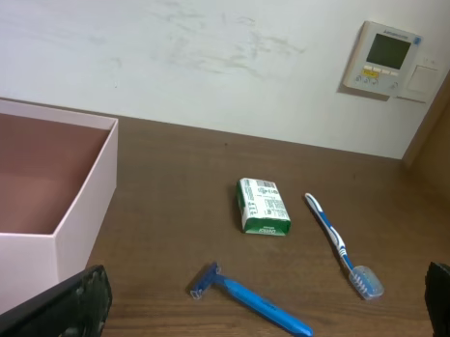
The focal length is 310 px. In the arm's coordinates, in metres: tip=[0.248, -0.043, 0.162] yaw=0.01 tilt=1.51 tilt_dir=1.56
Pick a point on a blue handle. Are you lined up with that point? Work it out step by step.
Blue handle: pixel (261, 305)
Where the gripper would land if lowered vertically: below the picture
Error right in the picture ≈ 0.042 m
Error up in the picture ≈ 0.125 m
Picture right, in the arm's axes = (cos(yaw), sin(yaw)) = (cos(0.01), sin(0.01)) = (1.000, 0.010)
Picture up, in the arm's axes = (-sin(yaw), cos(yaw)) = (-0.010, 1.000)
Move = error right × picture right + error up × picture up = 0.042 × (1.000, 0.010) + 0.125 × (-0.010, 1.000) = (0.041, 0.125) m
Target = tip + move = (0.248, -0.043) + (0.041, 0.125) = (0.289, 0.082) m
Length of the move = √(0.041² + 0.125²) = 0.132 m
Lined up (within 0.02 m)? 0.132 ≥ 0.02, so no
